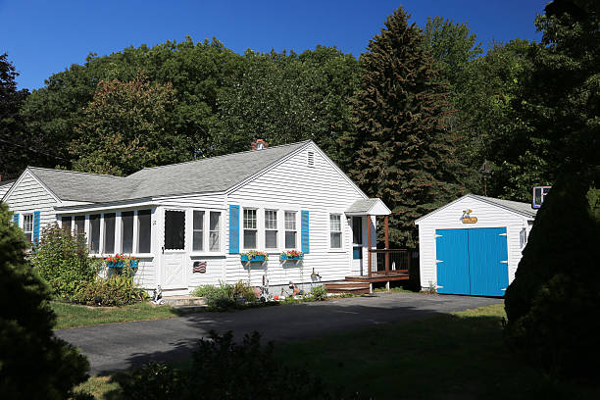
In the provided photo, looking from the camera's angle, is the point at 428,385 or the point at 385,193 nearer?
the point at 428,385

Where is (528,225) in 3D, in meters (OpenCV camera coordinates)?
(8.06, 0.88, 17.36)

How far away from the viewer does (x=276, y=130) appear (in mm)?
33594

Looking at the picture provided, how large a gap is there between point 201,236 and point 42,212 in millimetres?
7735

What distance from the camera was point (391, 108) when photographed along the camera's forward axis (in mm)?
26234

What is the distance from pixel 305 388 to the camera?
4.09 metres

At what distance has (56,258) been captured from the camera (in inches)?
631

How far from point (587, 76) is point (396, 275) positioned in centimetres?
1291

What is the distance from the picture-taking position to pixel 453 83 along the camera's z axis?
42.6 metres

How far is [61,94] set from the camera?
41344mm

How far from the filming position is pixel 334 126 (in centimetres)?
3719

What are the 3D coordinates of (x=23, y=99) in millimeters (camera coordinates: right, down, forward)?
(-19695, -7146, 35062)

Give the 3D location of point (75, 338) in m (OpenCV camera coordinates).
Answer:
(-4.33, 2.68, 9.54)

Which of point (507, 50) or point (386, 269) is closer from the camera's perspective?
point (386, 269)

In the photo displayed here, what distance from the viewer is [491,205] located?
59.1 feet

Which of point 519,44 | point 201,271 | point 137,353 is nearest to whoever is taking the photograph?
point 137,353

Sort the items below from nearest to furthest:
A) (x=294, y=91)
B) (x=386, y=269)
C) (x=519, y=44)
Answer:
(x=386, y=269), (x=294, y=91), (x=519, y=44)

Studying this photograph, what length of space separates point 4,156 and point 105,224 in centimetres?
2211

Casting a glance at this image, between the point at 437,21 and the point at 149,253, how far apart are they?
119 feet

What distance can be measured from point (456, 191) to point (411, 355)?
20108 mm

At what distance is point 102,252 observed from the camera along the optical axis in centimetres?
1708

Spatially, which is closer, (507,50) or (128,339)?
(128,339)

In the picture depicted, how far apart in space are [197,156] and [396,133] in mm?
20118
